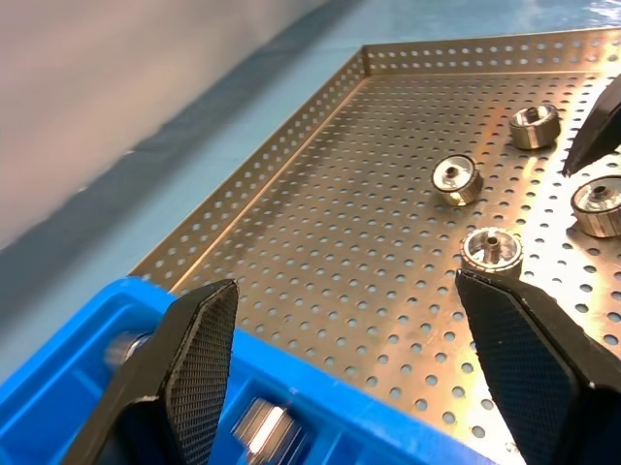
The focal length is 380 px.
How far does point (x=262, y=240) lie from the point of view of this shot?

13.7 in

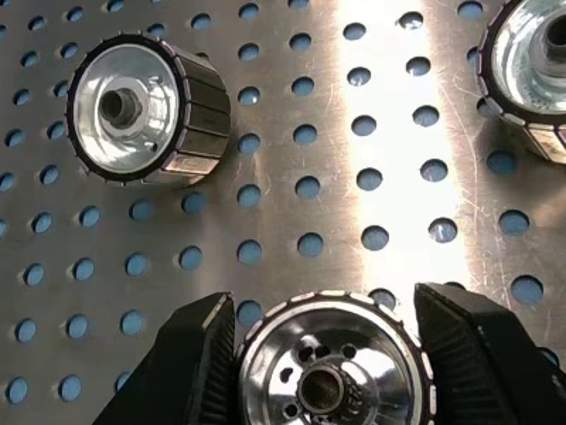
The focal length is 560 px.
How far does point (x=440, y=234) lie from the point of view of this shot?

5.3 in

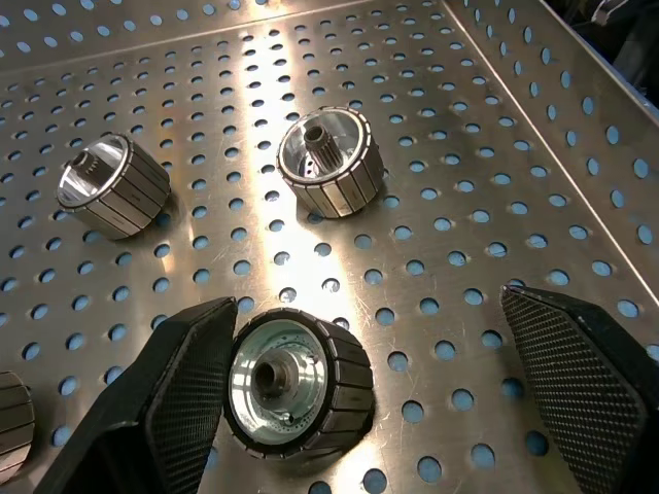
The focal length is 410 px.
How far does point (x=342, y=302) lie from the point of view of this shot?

5.6 in

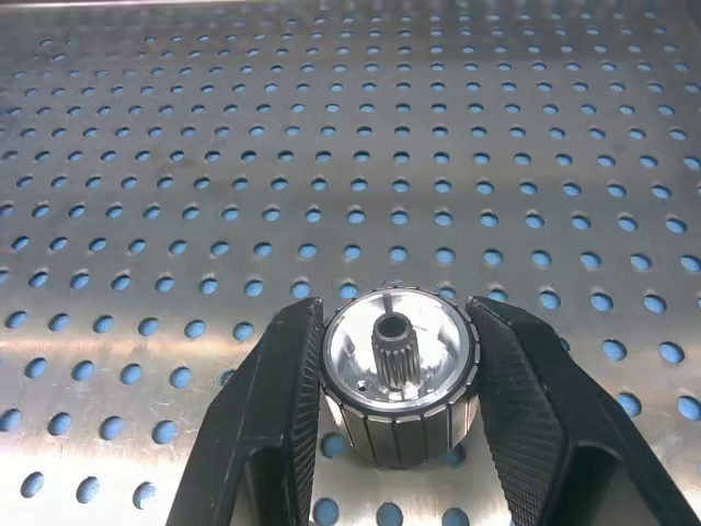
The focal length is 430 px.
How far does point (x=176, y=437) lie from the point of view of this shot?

5.2 in

